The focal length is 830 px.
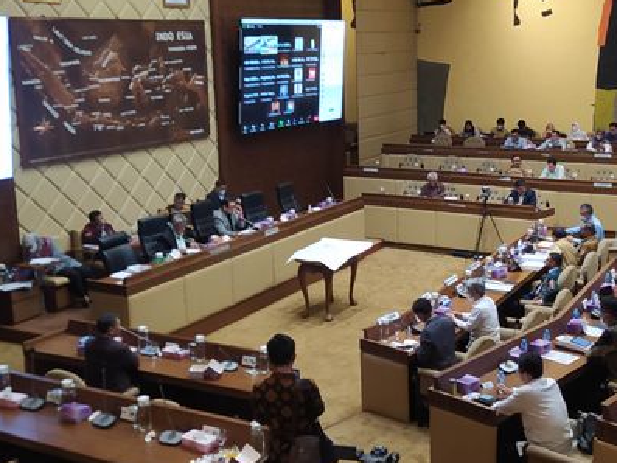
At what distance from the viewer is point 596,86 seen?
14853 millimetres

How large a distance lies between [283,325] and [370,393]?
2.38 metres

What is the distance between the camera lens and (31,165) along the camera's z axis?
8.99 meters

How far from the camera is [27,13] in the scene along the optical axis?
28.9 feet

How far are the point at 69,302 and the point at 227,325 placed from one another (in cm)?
160

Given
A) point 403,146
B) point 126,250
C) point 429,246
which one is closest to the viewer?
point 126,250

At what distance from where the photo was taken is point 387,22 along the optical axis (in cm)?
1544

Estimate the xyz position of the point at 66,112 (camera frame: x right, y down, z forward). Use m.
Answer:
(-2.60, -1.29, 9.29)

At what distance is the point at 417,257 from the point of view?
36.4 ft

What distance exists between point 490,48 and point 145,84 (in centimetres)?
811

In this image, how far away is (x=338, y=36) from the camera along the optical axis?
13.0 meters

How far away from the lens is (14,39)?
868cm

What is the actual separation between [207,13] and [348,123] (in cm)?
447

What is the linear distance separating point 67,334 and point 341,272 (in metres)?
4.43

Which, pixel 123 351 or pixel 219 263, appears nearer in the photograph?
pixel 123 351

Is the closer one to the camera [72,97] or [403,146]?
[72,97]

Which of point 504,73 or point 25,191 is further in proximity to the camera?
point 504,73

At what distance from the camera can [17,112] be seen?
879cm

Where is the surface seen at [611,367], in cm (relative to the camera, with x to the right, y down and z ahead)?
(213, 96, 562)

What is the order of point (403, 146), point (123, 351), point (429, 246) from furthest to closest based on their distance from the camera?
point (403, 146), point (429, 246), point (123, 351)

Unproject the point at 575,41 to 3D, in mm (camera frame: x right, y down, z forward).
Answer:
(4986, -3563, 14946)

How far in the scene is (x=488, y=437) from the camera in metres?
4.92

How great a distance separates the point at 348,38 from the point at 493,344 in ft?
31.5
